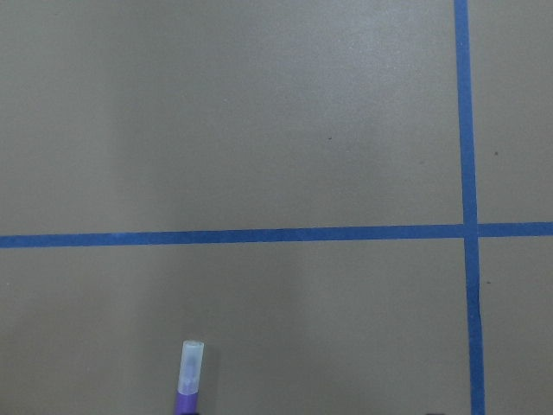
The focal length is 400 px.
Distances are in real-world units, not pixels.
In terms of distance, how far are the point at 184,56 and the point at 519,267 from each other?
0.305 m

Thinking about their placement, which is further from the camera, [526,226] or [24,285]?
[24,285]

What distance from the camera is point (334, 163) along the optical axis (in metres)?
0.310

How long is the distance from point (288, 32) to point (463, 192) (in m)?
0.184

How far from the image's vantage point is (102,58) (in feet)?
1.084

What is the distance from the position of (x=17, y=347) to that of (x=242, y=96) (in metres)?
0.271

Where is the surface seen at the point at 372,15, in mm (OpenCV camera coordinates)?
(77, -151, 315)

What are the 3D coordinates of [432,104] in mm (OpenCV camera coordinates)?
(120, -79, 307)

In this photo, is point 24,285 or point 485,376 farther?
point 24,285

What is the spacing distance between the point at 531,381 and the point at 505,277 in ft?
0.250

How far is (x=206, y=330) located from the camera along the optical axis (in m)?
0.311

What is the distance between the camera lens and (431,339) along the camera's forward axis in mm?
297

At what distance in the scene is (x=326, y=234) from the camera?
30.8 cm

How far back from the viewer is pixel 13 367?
32.1 centimetres

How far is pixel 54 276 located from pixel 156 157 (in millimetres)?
127

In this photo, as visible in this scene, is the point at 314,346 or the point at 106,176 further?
the point at 106,176

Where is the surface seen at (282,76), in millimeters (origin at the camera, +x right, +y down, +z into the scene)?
(6, -104, 318)

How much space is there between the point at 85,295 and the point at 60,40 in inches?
8.37

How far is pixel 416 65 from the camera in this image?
0.310 m

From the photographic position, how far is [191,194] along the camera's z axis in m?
0.318

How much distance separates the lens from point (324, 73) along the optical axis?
31.5 centimetres
